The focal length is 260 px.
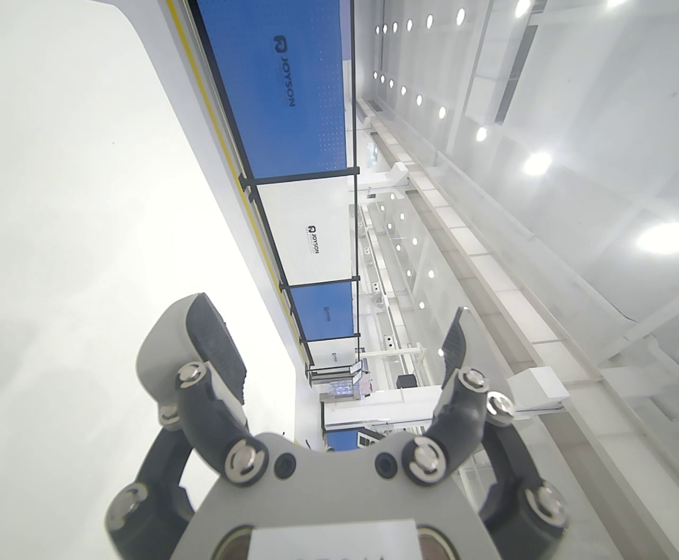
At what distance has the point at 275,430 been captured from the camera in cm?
67.5

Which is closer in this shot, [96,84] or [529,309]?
[96,84]

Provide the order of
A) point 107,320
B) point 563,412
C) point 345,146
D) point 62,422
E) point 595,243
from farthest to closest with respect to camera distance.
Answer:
point 563,412 > point 595,243 > point 345,146 > point 107,320 > point 62,422

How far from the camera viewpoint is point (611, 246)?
2.42m

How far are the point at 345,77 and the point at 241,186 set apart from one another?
3.951ft

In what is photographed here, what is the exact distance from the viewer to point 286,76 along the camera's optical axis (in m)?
1.71

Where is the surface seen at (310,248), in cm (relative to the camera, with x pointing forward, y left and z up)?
(269.4, 28.0, 53.6)

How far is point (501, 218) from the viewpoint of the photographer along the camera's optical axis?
12.046 ft

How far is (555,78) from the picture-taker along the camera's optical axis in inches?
99.34

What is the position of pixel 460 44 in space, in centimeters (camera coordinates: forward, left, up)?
(355.1, -190.0, 384.0)

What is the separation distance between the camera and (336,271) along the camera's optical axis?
2.93 meters

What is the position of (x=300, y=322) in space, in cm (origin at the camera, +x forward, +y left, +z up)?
(347.6, 50.9, -37.5)

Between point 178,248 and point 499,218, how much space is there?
4505 mm

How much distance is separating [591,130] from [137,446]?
155.79 inches

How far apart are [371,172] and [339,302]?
3.71 m

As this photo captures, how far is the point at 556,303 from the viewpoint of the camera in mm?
3153

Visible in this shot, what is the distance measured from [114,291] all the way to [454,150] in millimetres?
5411

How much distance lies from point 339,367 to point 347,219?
275.4 cm

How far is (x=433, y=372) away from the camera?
16.256ft

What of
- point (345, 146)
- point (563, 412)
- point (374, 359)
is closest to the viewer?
point (345, 146)

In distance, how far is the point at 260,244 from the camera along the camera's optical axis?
8.191ft

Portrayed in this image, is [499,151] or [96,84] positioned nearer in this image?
[96,84]

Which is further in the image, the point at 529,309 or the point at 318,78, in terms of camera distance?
the point at 529,309
